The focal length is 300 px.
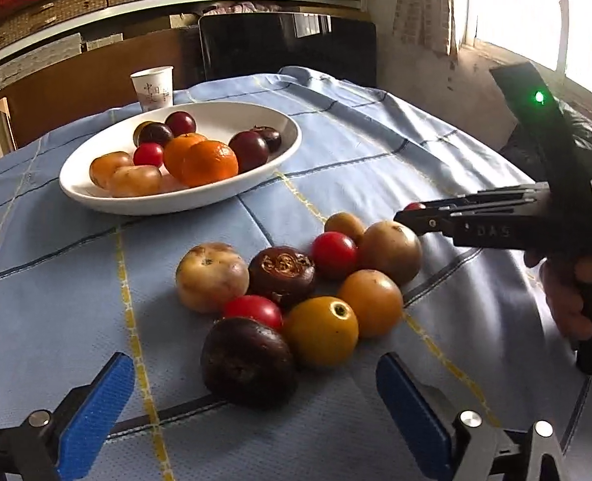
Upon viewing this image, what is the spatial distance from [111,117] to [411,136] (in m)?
0.516

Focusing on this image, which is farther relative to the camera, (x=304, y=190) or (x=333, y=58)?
(x=333, y=58)

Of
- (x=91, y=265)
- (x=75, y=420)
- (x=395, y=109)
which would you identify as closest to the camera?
(x=75, y=420)

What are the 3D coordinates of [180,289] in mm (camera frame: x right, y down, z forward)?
(-63, 26, 154)

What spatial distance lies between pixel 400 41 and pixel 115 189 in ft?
5.622

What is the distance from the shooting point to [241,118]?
0.368m

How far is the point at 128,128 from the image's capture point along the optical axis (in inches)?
13.17

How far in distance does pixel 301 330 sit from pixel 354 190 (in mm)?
181

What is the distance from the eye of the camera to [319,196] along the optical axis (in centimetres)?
26.8

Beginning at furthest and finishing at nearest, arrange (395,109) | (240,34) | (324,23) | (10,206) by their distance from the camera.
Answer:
(324,23) → (240,34) → (395,109) → (10,206)

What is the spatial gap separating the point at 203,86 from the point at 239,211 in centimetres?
45.5

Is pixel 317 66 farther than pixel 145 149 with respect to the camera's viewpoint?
Yes

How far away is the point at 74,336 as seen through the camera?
14.4 cm

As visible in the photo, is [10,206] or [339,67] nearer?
[10,206]

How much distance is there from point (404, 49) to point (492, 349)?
5.587 ft

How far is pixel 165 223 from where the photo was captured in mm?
228

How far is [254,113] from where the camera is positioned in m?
0.362

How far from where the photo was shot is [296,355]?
134mm

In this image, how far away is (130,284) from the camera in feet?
0.587

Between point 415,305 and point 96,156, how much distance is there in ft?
1.172

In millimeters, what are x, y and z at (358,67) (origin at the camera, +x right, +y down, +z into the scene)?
(369, -947, 1431)

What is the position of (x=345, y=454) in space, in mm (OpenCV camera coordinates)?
(27, 97, 112)

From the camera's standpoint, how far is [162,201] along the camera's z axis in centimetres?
19.7
